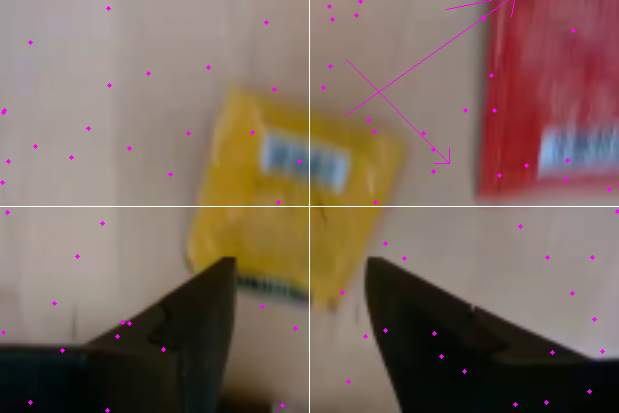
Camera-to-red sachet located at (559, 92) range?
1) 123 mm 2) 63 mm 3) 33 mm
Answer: 1)
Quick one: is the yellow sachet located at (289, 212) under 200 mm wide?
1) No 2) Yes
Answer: 2)
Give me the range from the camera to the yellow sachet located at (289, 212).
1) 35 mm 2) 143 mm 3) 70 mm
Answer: 2)
